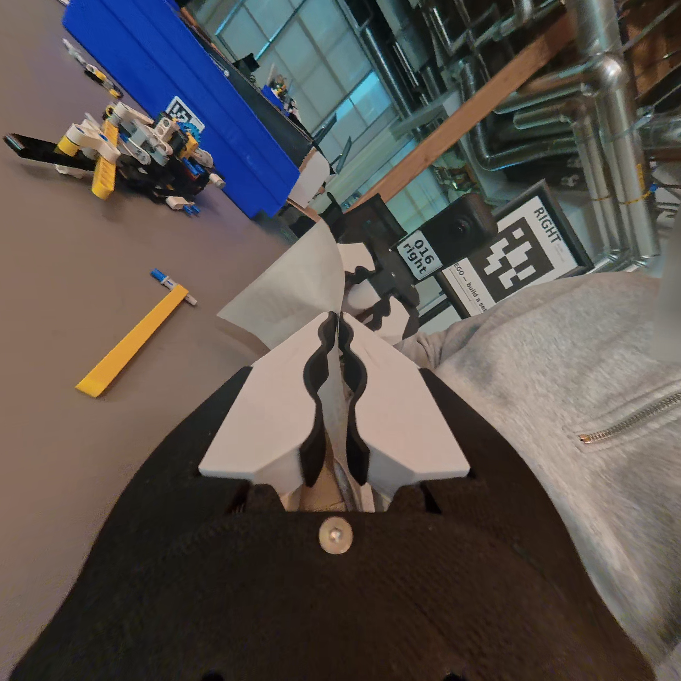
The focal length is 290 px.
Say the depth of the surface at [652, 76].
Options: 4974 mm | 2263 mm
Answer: 2263 mm
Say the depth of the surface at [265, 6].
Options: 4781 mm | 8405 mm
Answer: 4781 mm
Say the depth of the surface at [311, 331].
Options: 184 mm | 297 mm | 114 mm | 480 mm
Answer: 114 mm
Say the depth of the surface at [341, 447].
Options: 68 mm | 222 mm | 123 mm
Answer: 222 mm
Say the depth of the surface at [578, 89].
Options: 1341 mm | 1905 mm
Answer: 1905 mm
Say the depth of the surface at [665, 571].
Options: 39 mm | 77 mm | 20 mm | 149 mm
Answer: 149 mm
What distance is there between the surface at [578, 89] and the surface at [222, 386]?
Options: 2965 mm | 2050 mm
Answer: 2965 mm
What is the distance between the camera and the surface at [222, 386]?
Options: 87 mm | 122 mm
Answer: 87 mm
